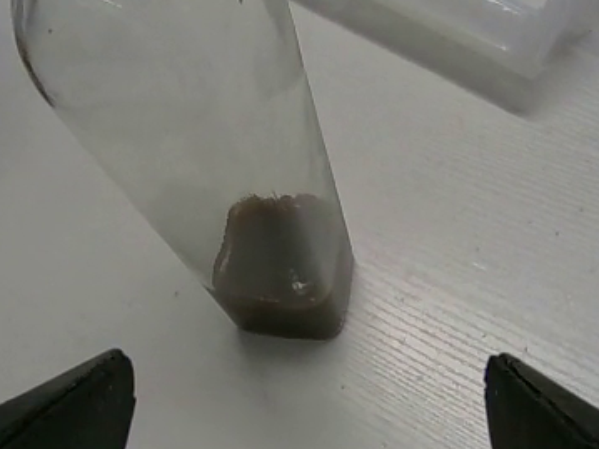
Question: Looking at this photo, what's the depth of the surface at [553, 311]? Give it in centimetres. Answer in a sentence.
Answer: The surface at [553, 311] appears at a camera distance of 28.7 cm.

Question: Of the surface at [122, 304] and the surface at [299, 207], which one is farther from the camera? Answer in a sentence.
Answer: Comparing the surface at [299, 207] with the surface at [122, 304], the object at greater depth is the surface at [122, 304].

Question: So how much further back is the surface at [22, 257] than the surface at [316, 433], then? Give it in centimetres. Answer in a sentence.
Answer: The difference in camera distance, the surface at [22, 257] minus the surface at [316, 433], is 6.9 cm.

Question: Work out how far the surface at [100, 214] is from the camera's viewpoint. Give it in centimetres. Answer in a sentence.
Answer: The z-distance from the camera to the surface at [100, 214] is 35.3 cm.

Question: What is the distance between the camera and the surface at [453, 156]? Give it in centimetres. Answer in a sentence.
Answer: The scene depth at the surface at [453, 156] is 33.3 cm.

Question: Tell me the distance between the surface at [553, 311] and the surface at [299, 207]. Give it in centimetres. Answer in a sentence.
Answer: The surface at [553, 311] and the surface at [299, 207] sit about 14.2 cm from each other.

